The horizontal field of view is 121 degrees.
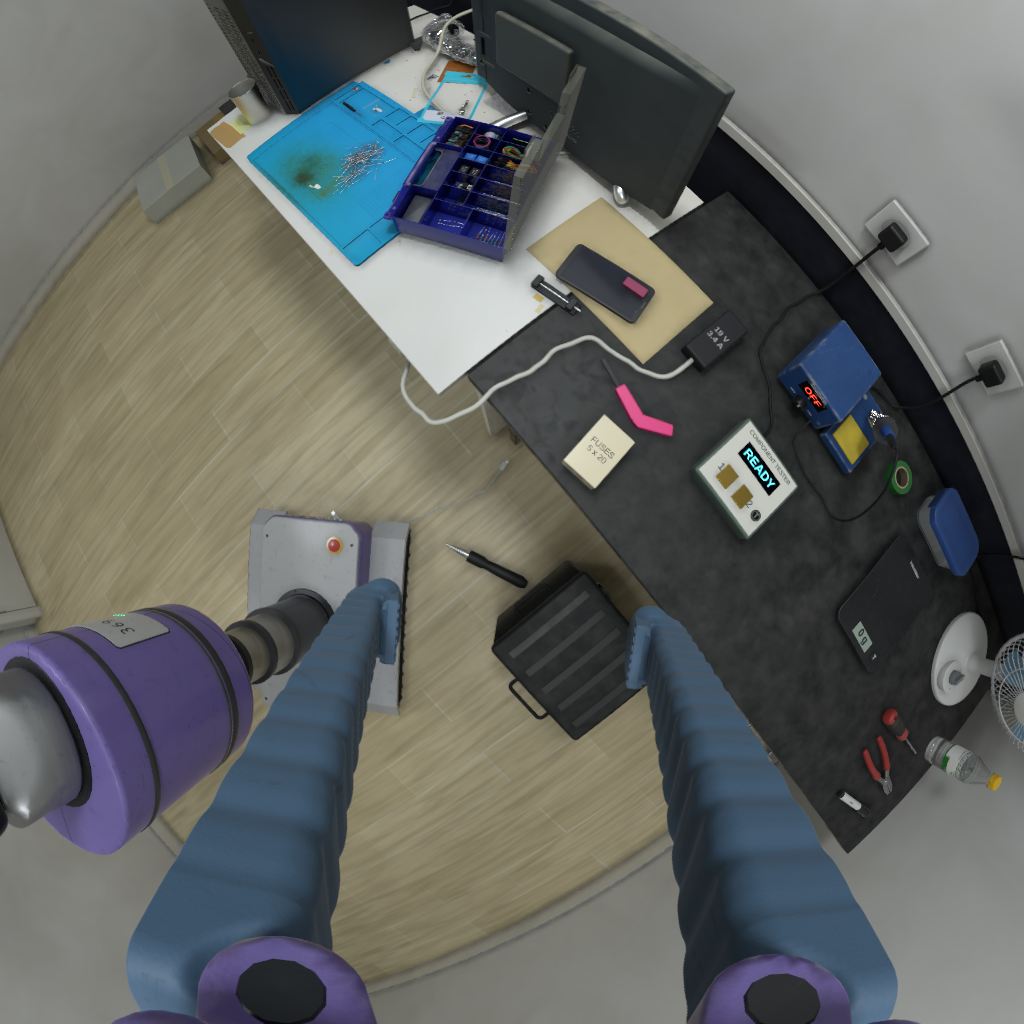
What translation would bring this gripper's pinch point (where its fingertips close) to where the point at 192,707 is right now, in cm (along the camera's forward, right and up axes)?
(22.3, -43.0, -18.8)

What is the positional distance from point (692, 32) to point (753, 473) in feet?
2.459

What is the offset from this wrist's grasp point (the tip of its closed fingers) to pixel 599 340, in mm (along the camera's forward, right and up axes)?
(412, 133, 338)

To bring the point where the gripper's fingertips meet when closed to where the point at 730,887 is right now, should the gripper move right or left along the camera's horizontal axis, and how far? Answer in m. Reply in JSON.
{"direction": "right", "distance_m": 0.034}

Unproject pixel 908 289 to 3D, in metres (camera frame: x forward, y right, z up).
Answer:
(0.540, 0.641, 0.360)

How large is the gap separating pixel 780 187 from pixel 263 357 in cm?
157.3

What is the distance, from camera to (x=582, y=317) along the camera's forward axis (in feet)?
2.343

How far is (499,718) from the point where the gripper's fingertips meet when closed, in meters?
1.302

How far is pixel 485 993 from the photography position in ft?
3.720

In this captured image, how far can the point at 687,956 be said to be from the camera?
60 millimetres

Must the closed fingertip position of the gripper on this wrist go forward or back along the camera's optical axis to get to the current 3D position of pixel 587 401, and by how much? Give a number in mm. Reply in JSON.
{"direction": "forward", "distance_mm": 419}

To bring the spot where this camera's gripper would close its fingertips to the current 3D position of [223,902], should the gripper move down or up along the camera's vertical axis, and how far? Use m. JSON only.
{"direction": "up", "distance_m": 0.024}

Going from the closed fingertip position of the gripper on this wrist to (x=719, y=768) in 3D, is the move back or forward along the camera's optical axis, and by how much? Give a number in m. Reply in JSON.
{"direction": "back", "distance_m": 0.197}

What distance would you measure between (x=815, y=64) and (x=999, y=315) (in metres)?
0.442

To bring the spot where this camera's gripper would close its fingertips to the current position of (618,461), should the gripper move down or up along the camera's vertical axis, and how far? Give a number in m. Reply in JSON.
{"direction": "up", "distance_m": 0.147}

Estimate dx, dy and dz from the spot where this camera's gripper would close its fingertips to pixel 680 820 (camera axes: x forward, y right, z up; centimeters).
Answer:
(-19.1, 4.2, -0.5)

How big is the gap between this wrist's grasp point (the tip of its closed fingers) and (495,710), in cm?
129.0

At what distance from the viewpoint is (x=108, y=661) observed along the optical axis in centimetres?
42.3

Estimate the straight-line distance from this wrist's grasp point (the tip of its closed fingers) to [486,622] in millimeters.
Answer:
1197

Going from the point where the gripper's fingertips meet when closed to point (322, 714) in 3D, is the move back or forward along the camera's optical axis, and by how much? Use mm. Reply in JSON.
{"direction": "back", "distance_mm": 186}
